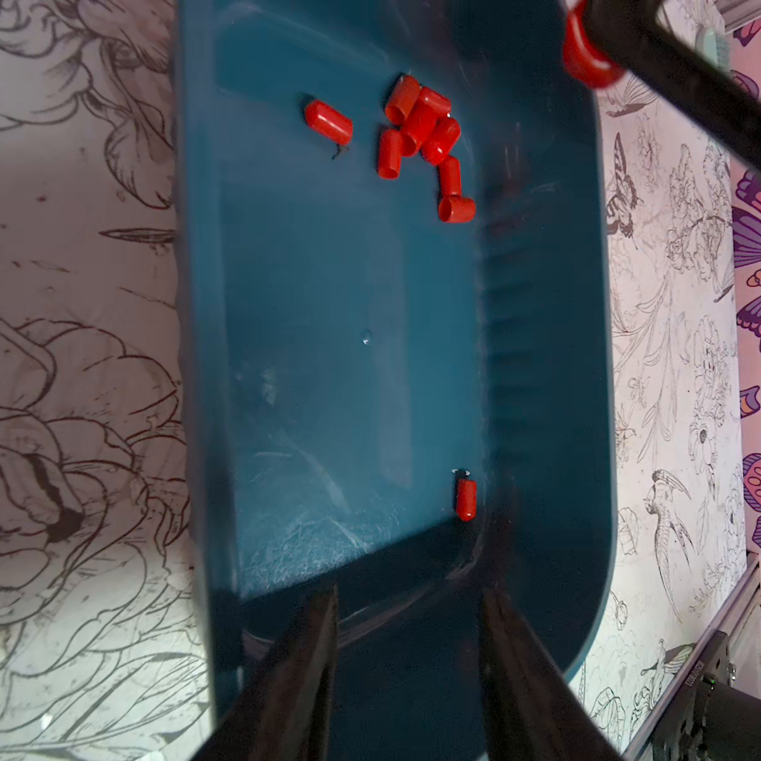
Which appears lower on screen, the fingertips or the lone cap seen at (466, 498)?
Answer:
The fingertips.
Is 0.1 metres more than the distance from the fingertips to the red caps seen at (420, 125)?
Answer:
Nope.
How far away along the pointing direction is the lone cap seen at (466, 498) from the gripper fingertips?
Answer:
Around 9.5 centimetres.
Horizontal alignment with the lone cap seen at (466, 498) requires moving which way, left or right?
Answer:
Right.
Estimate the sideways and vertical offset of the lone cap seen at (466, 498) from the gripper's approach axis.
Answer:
2.8 centimetres right; 5.4 centimetres down.
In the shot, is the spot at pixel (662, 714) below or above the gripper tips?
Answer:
Below.
